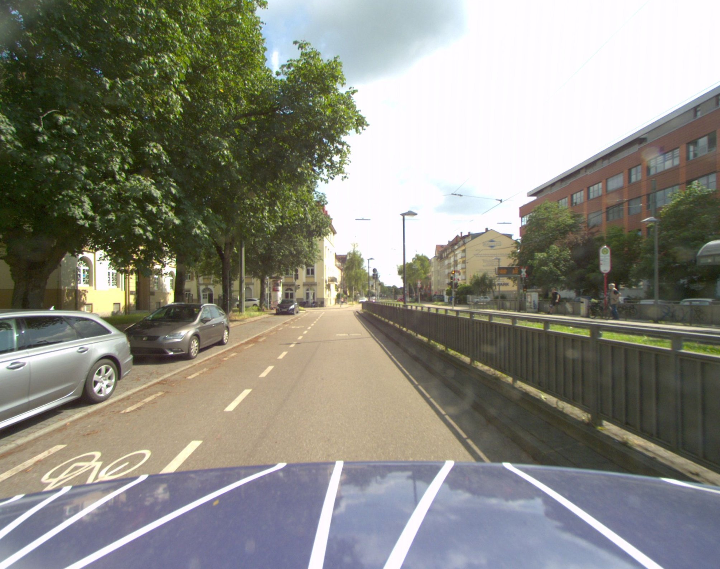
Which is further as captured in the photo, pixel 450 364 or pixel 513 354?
pixel 450 364

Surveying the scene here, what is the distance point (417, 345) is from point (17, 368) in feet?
27.3

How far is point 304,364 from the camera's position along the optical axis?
26.8ft

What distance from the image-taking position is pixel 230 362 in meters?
8.58

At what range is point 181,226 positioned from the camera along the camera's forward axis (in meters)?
7.37

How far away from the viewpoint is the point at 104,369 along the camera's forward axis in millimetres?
4993

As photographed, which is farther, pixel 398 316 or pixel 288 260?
pixel 288 260

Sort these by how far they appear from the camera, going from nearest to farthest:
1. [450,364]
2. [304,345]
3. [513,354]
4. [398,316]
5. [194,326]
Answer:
[513,354] → [450,364] → [194,326] → [304,345] → [398,316]

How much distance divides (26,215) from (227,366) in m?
5.85

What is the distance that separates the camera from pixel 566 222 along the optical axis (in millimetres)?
41829

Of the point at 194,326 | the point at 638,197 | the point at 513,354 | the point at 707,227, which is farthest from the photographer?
the point at 638,197

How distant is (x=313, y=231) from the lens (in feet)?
74.1

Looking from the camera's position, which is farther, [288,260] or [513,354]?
[288,260]

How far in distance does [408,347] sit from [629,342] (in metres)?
7.76

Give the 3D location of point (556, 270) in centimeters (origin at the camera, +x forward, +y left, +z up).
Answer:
(3234, -1852, 123)

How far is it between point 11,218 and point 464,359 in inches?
368

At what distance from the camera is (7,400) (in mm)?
3317

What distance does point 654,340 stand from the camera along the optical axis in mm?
12438

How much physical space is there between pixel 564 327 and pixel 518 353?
15.4m

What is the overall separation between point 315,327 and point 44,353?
13734 millimetres

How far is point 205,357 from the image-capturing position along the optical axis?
30.4 ft

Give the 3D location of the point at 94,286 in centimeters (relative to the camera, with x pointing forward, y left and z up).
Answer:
(2514, 2164, -17)

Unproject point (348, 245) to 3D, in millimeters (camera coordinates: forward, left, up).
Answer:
(78234, 3135, 9143)
